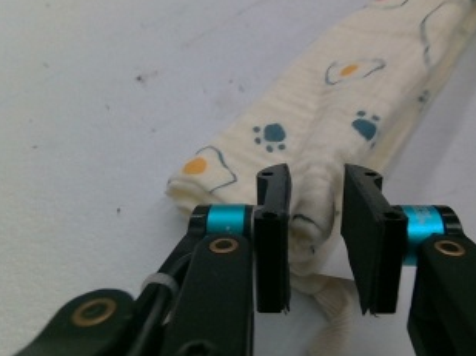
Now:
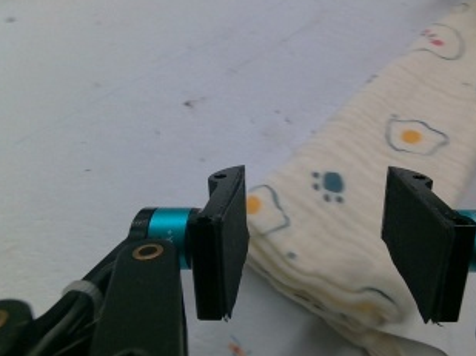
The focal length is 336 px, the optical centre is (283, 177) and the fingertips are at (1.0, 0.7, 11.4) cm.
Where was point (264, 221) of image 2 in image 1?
[211, 179]
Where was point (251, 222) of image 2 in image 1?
[198, 181]
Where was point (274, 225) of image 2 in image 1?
[222, 182]
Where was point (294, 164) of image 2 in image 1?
[237, 122]
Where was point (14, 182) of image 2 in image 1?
out of view
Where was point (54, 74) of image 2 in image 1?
[1, 56]
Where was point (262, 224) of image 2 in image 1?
[209, 182]
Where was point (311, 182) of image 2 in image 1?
[253, 137]
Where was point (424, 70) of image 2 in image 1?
[367, 22]
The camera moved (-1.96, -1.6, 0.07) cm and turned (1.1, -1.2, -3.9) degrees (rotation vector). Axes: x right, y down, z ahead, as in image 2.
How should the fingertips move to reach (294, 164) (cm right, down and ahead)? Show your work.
Match in image 1: (237, 122)
Lens distortion: small
With the camera's turn undone = (237, 122) rotated by (-1.1, 1.2, 3.9) degrees = (248, 126)
Shift in x = 248 − 294 = -46 px
Pixels from centre = 248 − 283 = -35 px
Depth = (focal length × move right − pixels from centre × move ahead) ÷ shift = (336 × (-1.96) − (-35) × 0.07) ÷ (-46) = (-658.56 − (-2.45)) ÷ (-46) = -656.11 ÷ (-46) = 14.3 cm
Right of the camera = (x − centre x) × depth ÷ focal length = (294 − 283) × 14.3 ÷ 336 = 0.5 cm
Down from the camera = (y − centre y) × depth ÷ focal length = (164 − 177) × 14.3 ÷ 336 = -0.6 cm
From the fingertips = (right, down, depth) − fingertips = (0.5, -0.6, 14.3) − (1.0, 0.7, 11.4) = (-0.5, -1.3, 2.9) cm
Would the fingertips close on that exact spot? no
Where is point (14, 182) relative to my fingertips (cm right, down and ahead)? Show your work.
Match in image 1: out of view, so can't triangulate
Estimated depth ≈ 15.4 cm
Right of the camera ≈ -12.5 cm
Down from the camera ≈ 0.2 cm
From the fingertips = (right, down, depth) − fingertips = (-12.5, 0.2, 15.4) − (1.0, 0.7, 11.4) = (-13.5, -0.5, 4.0) cm
Would the fingertips close on that exact spot? no
